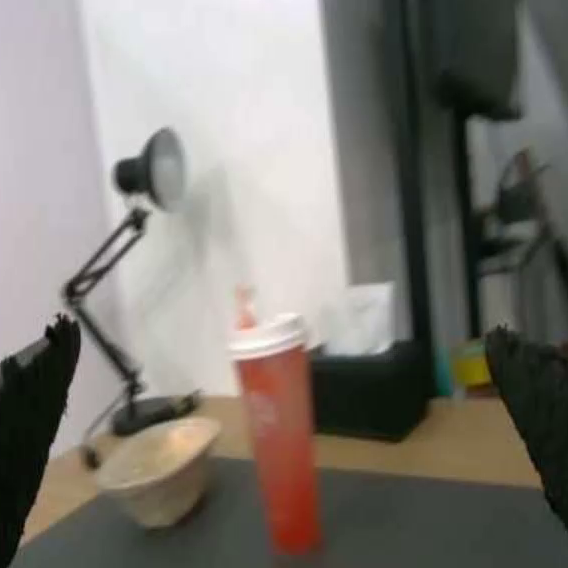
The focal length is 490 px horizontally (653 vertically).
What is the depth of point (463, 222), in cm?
137.4
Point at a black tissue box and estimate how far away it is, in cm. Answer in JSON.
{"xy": [369, 397], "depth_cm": 75.1}
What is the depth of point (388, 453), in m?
0.71
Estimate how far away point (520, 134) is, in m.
2.71
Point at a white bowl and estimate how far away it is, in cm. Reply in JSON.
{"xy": [156, 480], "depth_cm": 57.5}
